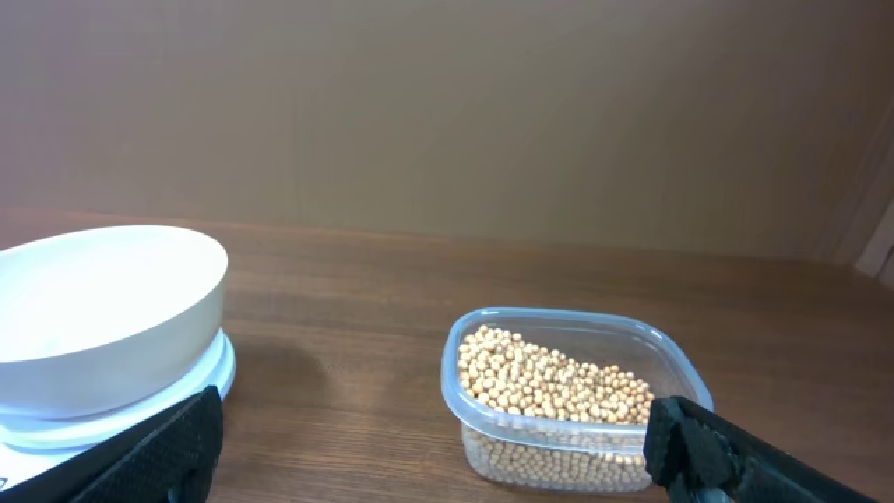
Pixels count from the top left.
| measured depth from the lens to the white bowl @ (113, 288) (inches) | 14 |
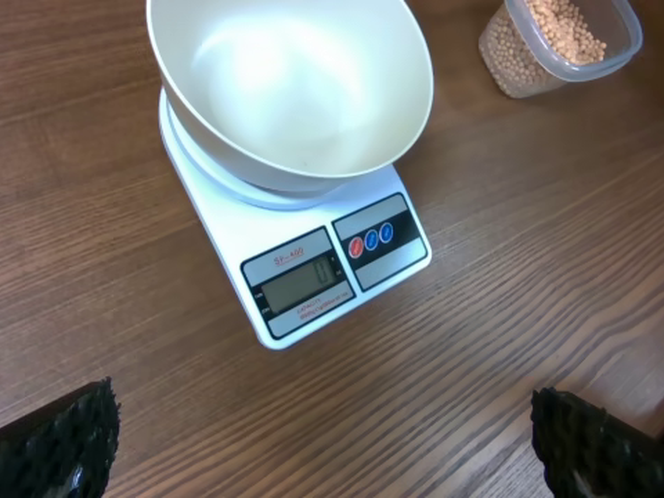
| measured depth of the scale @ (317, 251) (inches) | 12 |
